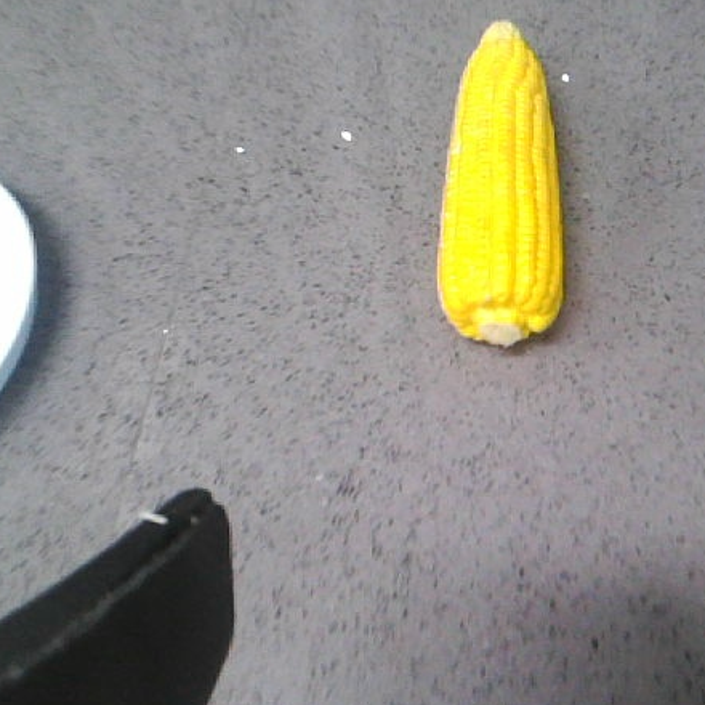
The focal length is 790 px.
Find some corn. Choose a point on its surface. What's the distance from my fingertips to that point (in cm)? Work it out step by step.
Where the fingertips would meet: at (487, 540), depth ≈ 11.7 cm
Corn: at (499, 253), depth ≈ 30.5 cm
Forward = object depth - fingertip depth = 30.5 - 11.7 = 18.8 cm
Right of the fingertips ≈ 0.9 cm
Down from the fingertips ≈ -5.9 cm
Distance = √(forward² + right² + down²) = √(18.8² + 0.9² + (-5.9)²) = 19.7 cm
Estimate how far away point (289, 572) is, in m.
0.283
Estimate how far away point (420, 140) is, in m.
0.396
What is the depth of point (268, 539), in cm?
29.0
